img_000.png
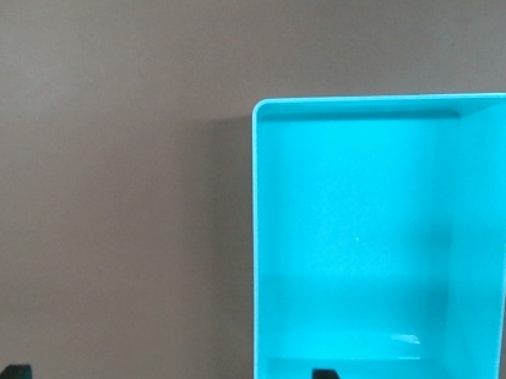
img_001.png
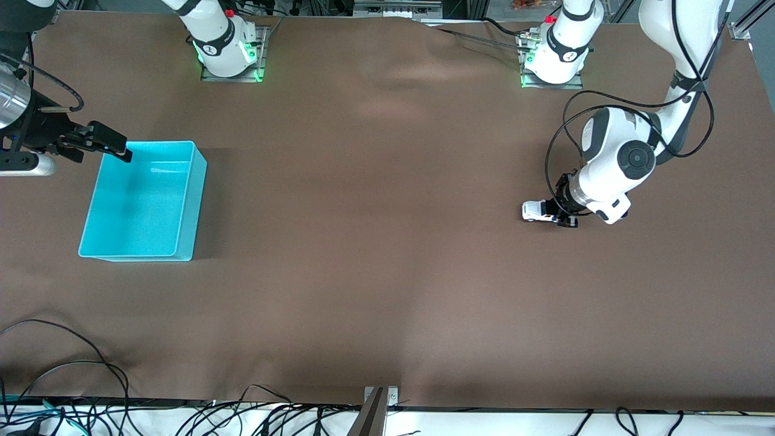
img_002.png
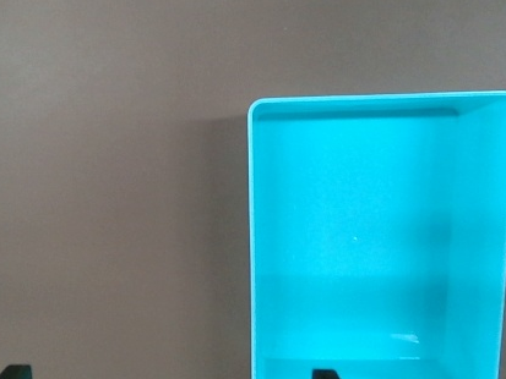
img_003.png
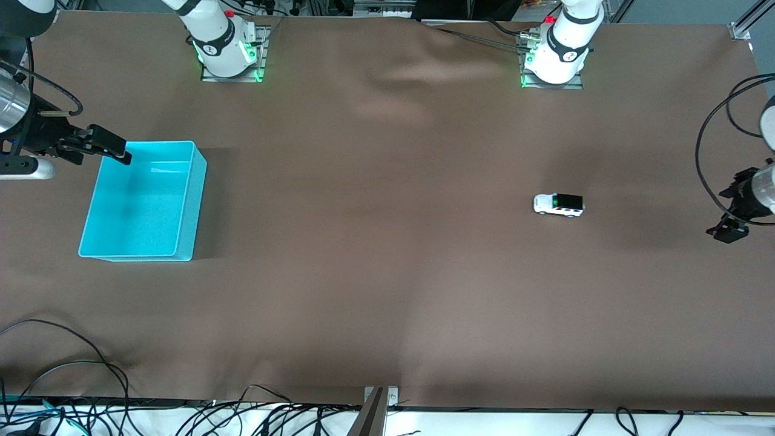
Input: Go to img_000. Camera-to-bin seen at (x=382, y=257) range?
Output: approx. 21.9 in
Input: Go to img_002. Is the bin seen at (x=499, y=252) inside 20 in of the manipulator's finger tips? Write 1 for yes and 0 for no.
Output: 1
